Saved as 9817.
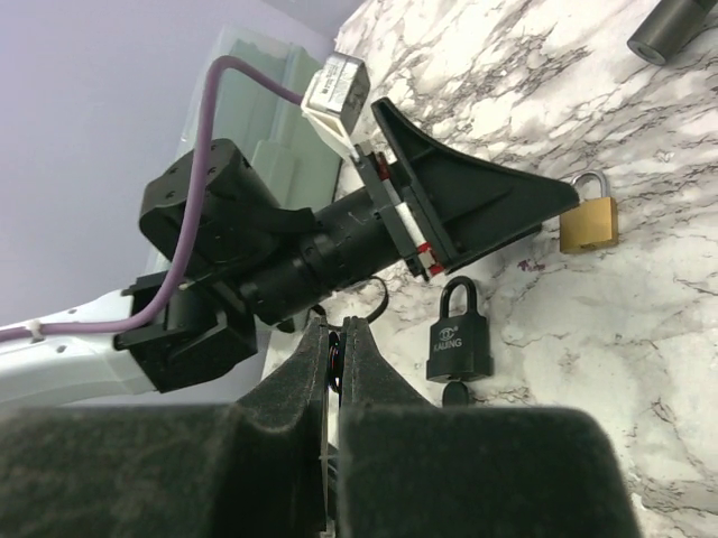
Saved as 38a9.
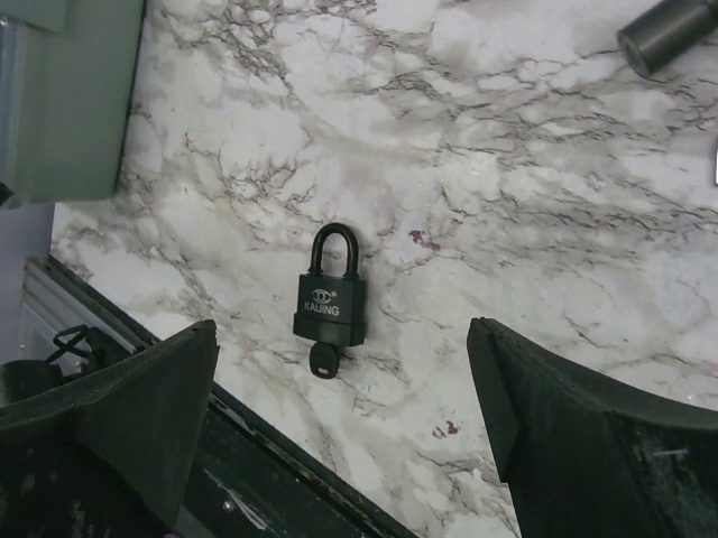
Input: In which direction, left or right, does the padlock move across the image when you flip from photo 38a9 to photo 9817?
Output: Right.
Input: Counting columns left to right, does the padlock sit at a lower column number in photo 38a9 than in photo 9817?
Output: Yes.
